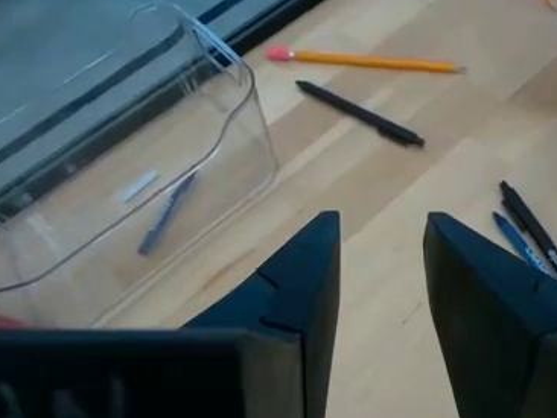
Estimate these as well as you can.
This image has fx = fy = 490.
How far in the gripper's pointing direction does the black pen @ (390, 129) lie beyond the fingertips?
The black pen @ (390, 129) is 12 in ahead.
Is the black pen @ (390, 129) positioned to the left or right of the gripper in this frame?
Hmm, right.
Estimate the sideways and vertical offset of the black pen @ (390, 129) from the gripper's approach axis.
Go 1 in right and 3 in down.
